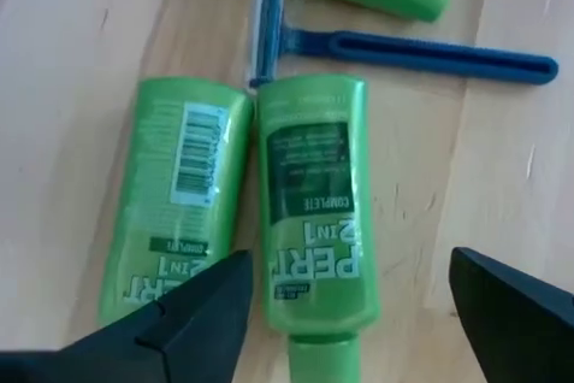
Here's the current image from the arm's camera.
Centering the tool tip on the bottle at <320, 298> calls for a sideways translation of 12 millimeters left.
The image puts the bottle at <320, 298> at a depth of 113 millimeters.
